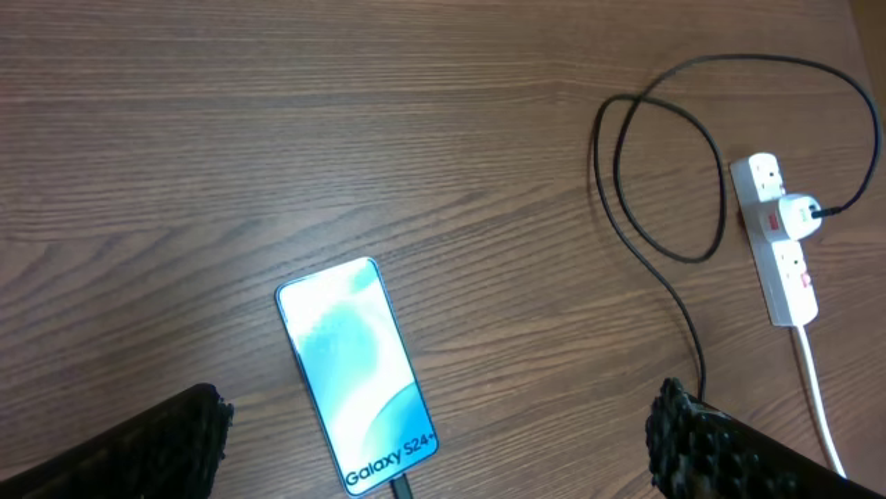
how much do we shift the wrist sideways to center the fingers on the phone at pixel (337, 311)
Report lengths in inches. Tell me briefly.
Should be 3.0 in to the left.
remaining end effector advance to the phone? Report lengths in inches. Tell me briefly.
I'd say 7.9 in.
